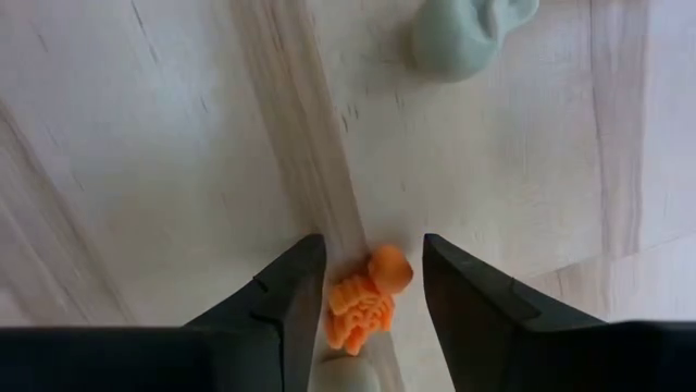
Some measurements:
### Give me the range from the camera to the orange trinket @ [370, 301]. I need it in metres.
0.097

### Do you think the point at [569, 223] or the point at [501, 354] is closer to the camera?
point at [501, 354]

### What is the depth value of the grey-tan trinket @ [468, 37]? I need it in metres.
0.074

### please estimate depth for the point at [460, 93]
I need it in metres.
0.088

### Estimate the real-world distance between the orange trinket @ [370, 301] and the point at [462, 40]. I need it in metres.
0.068

